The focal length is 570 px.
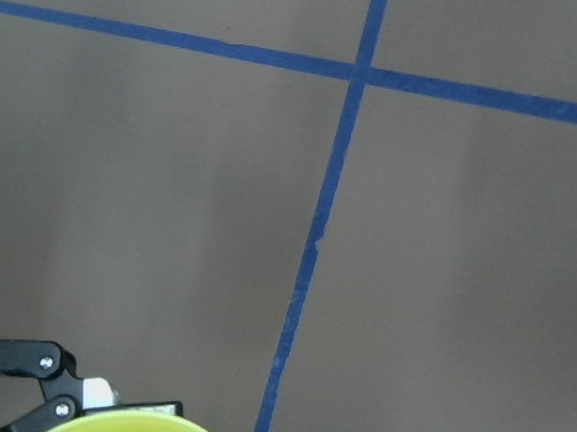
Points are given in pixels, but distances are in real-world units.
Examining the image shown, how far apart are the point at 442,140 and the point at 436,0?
76 millimetres

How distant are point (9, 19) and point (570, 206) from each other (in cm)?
44.8

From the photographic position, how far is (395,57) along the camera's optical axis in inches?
12.82

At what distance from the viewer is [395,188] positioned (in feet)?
1.072

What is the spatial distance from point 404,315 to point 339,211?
0.071m

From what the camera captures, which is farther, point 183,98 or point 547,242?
point 183,98

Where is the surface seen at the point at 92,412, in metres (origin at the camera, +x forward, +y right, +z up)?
(0.200, -0.070, -0.070)

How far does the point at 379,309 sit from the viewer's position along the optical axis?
0.332 meters

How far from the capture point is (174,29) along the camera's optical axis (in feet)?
1.298

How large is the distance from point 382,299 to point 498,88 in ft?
0.428

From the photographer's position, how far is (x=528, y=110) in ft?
0.969

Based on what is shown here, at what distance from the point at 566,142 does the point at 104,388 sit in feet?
0.795

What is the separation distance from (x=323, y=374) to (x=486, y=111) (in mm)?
179

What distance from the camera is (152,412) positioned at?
0.626 ft

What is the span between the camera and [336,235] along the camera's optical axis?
13.50 inches

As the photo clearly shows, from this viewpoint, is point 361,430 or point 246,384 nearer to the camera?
point 361,430

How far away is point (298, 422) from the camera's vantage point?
357mm

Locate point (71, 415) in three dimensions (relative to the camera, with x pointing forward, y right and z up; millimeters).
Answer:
(196, -76, -70)

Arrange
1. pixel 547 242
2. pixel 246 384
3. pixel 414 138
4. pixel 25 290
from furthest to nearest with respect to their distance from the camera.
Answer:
pixel 25 290 → pixel 246 384 → pixel 414 138 → pixel 547 242

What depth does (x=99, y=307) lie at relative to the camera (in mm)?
433

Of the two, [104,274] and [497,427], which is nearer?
[497,427]

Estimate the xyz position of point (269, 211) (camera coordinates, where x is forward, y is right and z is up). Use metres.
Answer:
(0.364, -0.012, 0.003)

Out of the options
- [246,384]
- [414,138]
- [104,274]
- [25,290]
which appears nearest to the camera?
[414,138]
